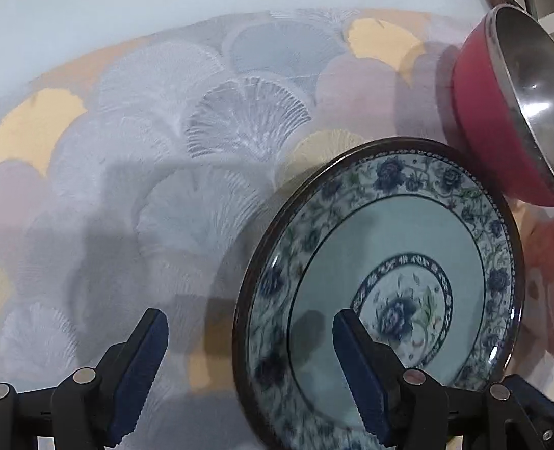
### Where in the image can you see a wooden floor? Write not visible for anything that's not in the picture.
not visible

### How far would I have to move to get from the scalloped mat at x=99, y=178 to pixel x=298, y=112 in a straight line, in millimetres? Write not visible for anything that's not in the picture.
96

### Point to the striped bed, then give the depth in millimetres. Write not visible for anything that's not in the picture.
not visible

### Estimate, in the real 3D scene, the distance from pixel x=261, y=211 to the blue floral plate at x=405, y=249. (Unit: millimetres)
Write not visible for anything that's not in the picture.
69

